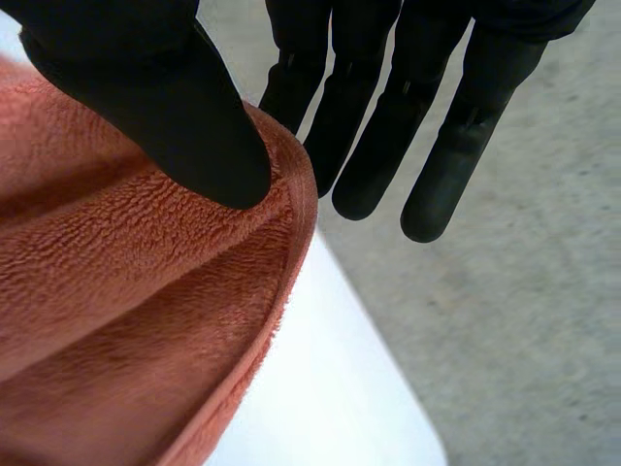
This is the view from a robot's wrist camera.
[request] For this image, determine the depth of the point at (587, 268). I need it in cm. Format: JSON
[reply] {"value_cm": 50.3}
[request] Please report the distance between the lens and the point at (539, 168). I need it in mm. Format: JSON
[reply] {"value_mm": 509}
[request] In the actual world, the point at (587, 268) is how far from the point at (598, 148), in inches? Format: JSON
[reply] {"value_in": 6.2}
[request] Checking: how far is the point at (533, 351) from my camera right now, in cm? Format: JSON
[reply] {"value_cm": 54.7}
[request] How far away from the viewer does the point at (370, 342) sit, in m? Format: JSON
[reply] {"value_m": 0.603}
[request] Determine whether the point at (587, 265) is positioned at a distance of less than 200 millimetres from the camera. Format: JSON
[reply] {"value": false}
